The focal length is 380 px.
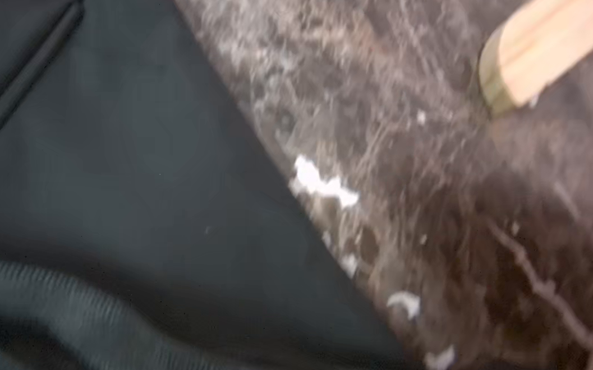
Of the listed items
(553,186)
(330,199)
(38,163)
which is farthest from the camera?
(553,186)

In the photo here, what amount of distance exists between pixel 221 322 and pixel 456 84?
131 mm

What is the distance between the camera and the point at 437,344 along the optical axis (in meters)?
0.142

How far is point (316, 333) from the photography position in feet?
0.420

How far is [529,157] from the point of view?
0.168 meters

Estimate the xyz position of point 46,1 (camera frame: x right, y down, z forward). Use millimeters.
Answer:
(-80, -54, 125)

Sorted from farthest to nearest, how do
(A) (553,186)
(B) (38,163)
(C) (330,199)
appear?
(A) (553,186) → (C) (330,199) → (B) (38,163)

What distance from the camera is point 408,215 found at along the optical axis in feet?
0.497

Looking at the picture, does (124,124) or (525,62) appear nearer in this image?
(124,124)

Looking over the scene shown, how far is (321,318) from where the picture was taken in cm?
13.0

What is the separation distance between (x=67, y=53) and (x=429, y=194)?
0.456 ft

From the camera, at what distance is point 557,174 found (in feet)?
0.553

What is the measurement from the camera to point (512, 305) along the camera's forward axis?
5.97 inches

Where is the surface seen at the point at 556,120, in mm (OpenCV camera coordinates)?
(112, -24, 174)

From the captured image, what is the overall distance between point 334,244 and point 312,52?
72mm

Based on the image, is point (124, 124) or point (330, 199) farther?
point (330, 199)

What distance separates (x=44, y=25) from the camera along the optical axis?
12.4 centimetres

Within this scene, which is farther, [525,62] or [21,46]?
[525,62]

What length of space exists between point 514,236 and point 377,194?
60mm

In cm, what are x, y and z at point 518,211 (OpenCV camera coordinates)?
(9.2, 1.1, 16.1)

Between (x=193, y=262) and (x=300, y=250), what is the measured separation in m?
0.038

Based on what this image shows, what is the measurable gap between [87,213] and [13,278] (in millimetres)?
29

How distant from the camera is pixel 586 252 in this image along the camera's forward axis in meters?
0.163
